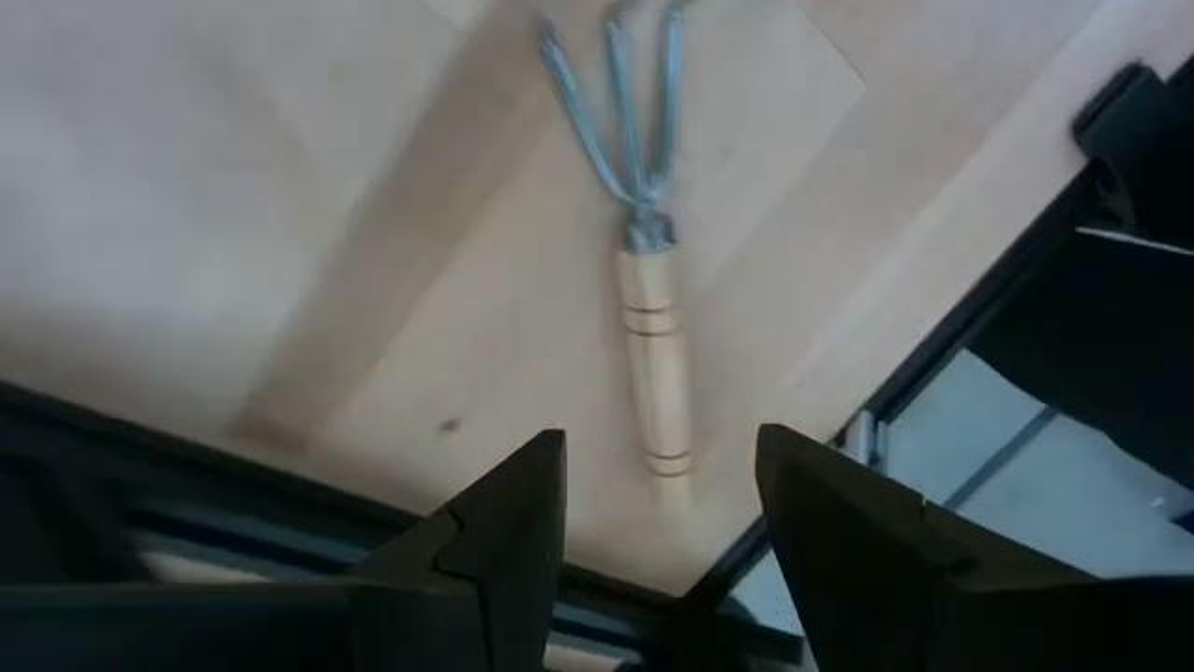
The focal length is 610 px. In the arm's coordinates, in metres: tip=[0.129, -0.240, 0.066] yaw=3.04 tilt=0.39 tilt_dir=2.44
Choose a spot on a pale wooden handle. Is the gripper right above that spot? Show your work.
Pale wooden handle: at (644, 269)
Spot straight below the gripper: (551, 272)
Error right in the picture ~ 0.027 m
Error up in the picture ~ -0.003 m
Picture right, in the arm's axes = (cos(yaw), sin(yaw)) = (cos(3.04), sin(3.04)) = (-0.995, 0.101)
Picture up, in the arm's axes = (-sin(yaw), cos(yaw)) = (-0.101, -0.995)
Move = error right * picture right + error up * picture up = 0.027 * (-0.995, 0.101) + (-0.003) * (-0.101, -0.995) = (-0.027, 0.006) m
New position = tip + move = (0.129, -0.240) + (-0.027, 0.006) = (0.102, -0.234) m
Distance to move = sqrt((-0.027)**2 + 0.006**2) = 0.028 m
Lined up (within 0.02 m)? 0.028 >= 0.02, so no
